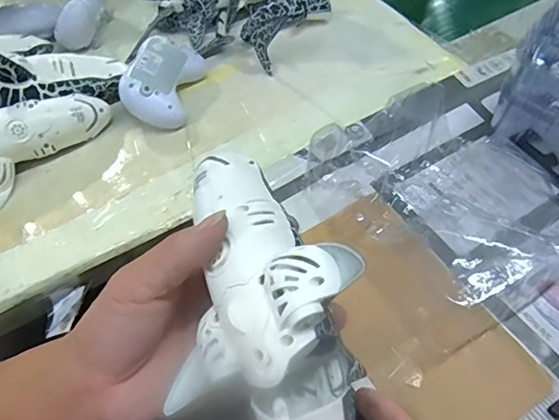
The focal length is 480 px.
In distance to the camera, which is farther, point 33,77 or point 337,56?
point 337,56

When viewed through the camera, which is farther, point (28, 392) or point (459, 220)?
point (459, 220)

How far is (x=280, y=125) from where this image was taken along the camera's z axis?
50.5 centimetres

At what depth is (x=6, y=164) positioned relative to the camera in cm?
45.4

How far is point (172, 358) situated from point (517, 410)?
0.243 m

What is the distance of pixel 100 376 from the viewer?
0.260m

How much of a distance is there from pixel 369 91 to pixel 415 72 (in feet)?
0.206

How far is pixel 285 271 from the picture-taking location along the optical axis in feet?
0.739

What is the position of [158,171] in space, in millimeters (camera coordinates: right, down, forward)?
(-119, -38, 474)

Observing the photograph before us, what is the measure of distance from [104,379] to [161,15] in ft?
1.600

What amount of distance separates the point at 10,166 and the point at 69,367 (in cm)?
27.3

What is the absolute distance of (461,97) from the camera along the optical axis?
52.2 centimetres

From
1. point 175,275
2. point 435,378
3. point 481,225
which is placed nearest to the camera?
point 175,275

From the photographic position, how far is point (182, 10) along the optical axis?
1.986ft

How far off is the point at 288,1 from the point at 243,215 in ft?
1.361

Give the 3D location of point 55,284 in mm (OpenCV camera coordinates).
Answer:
(-192, 63, 411)

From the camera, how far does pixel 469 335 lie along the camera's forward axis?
0.370 metres

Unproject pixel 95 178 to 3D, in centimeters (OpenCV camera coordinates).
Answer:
(-18.2, -3.1, 47.4)

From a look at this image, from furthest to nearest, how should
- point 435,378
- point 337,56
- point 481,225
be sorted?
1. point 337,56
2. point 481,225
3. point 435,378

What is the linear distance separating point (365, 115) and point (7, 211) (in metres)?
0.364

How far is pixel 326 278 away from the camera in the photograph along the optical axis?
8.71 inches

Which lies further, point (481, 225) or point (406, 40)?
point (406, 40)

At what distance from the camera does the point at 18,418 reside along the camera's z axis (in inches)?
10.62
